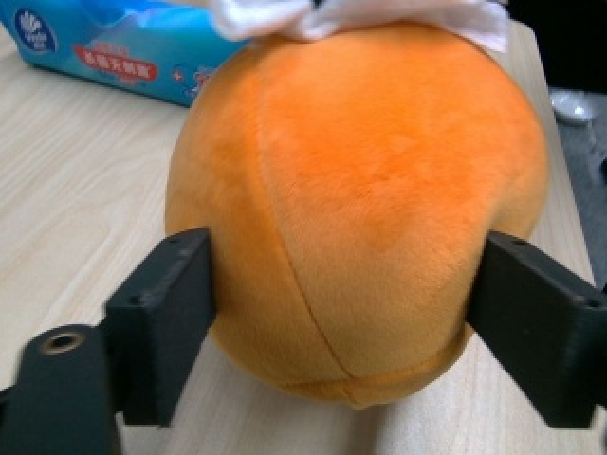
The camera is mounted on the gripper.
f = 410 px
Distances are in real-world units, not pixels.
spatial distance the spot at [207, 308] to the spot at [509, 323] - 6 centimeters.
the spot at [207, 308] observed depth - 9 centimeters.
the spot at [171, 239] distance from lens - 9 centimeters.
the ball at [357, 190] distance to camera - 8 centimeters.
the spot at [14, 127] range from camera - 25 centimeters.
camera-to-spot at [509, 323] distance - 8 centimeters.
camera range to the spot at [6, 268] - 18 centimeters.
estimated depth of the spot at [266, 101] - 8 centimeters.
